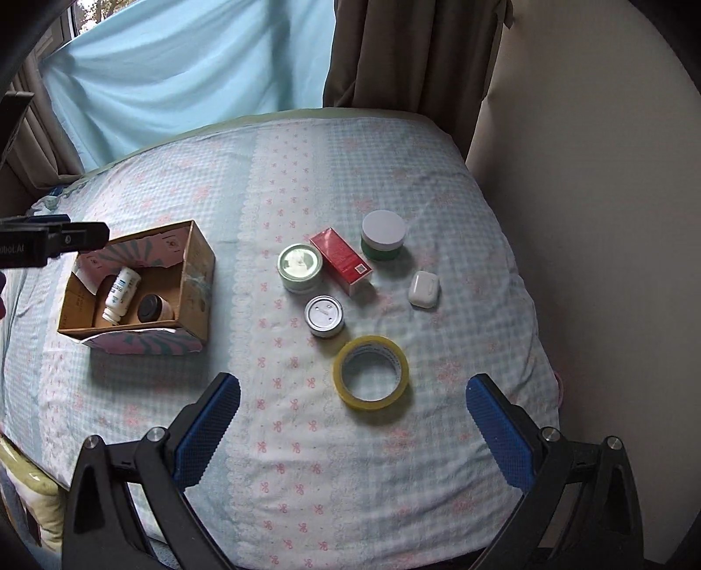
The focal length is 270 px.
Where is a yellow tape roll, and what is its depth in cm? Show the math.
Location: (371, 343)
Opposite edges: (333, 373), (408, 373)
Apparent size = 408 - 333 = 75 px
Real size ~ 9.3 cm
Depth = focal length * real size / apparent size = 270 * 9.3 / 75 = 33.5 cm
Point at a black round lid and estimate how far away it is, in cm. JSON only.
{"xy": [152, 305], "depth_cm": 33.7}
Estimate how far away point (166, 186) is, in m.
0.510
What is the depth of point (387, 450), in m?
0.307
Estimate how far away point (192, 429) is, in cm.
7.1
